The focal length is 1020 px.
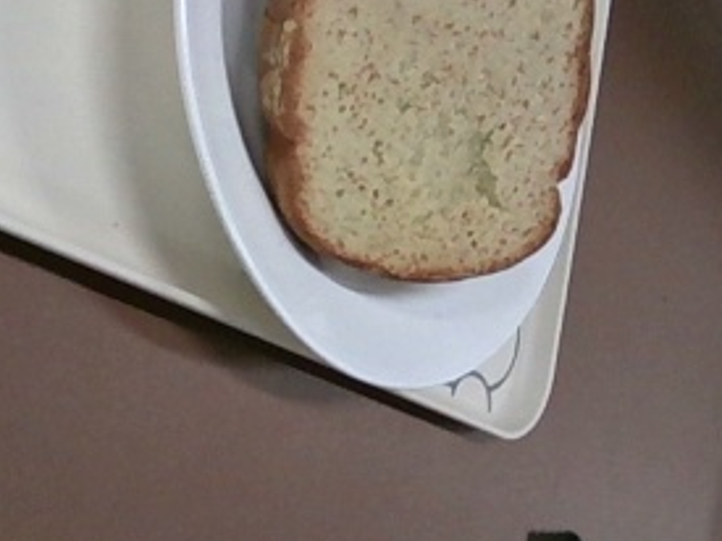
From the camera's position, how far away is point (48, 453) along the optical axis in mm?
262

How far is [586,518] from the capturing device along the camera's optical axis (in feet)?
1.698

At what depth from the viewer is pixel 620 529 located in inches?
21.72

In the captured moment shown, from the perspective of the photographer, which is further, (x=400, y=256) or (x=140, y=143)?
(x=400, y=256)

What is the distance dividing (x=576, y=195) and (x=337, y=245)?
0.216 meters

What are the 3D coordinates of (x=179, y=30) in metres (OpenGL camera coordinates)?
(-0.046, 0.061, -0.253)

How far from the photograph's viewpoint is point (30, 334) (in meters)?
0.255

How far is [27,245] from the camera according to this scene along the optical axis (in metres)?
0.254

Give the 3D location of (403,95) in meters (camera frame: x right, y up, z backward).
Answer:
(0.012, 0.053, -0.308)

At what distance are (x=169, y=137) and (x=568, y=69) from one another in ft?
0.442

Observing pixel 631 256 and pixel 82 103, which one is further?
pixel 631 256

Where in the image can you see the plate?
(229,30)

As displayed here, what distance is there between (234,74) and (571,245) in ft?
0.744

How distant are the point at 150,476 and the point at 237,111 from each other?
0.368ft

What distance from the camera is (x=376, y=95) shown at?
30.3cm

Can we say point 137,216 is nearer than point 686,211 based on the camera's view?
Yes

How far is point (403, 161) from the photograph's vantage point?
313 millimetres

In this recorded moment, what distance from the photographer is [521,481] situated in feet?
1.526
